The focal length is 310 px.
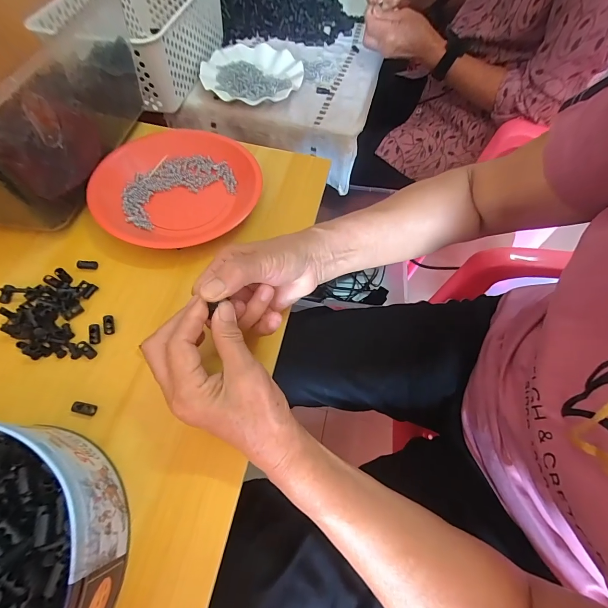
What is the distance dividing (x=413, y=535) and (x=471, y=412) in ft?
0.618

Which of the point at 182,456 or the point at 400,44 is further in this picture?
the point at 400,44

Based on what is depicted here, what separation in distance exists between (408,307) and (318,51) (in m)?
0.577

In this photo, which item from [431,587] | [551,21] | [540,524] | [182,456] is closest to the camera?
[431,587]

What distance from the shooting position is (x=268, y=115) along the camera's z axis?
538 mm

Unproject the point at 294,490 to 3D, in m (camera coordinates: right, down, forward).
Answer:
(-0.007, 0.134, 0.225)

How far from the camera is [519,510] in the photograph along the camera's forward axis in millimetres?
308

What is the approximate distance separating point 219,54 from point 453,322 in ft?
2.120

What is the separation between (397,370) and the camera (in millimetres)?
386

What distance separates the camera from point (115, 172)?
379mm

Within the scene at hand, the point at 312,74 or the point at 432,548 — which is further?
the point at 312,74

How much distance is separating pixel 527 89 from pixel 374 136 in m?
0.264

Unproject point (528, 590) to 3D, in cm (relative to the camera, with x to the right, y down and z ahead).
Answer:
(16.1, 20.6, 22.4)

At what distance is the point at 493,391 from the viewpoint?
1.121 feet

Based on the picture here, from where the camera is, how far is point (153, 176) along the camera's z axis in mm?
405

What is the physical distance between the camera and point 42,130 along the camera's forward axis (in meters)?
0.293

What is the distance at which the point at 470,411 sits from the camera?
0.372 m

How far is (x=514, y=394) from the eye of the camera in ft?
1.028

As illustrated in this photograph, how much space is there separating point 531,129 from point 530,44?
137mm

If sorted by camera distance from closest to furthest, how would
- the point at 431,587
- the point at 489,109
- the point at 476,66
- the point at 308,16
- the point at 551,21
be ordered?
the point at 431,587 → the point at 551,21 → the point at 476,66 → the point at 489,109 → the point at 308,16

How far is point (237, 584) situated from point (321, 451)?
0.129 meters

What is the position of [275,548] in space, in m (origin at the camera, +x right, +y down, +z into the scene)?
(-0.024, 0.212, 0.270)

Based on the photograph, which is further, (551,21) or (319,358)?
(551,21)
